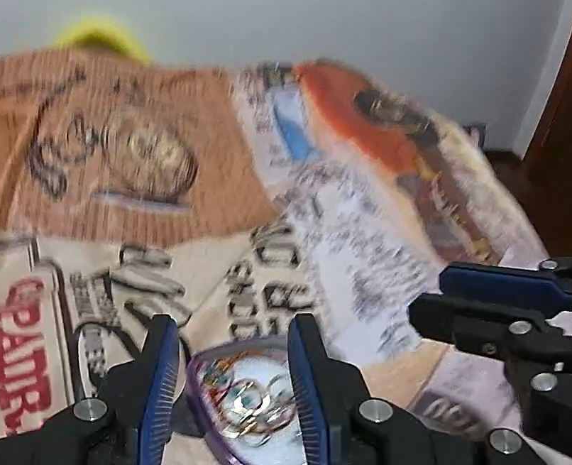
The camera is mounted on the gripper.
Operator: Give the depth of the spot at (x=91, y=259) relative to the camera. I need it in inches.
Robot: 16.3 inches
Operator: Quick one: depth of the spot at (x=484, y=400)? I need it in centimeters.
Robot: 26.3 centimeters
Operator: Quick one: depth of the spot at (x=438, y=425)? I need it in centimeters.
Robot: 24.8 centimeters
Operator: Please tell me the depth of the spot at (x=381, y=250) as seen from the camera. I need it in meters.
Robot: 0.408 meters
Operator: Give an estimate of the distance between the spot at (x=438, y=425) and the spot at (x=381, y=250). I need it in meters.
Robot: 0.191 meters
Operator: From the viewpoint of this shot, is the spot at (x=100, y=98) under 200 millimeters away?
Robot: no
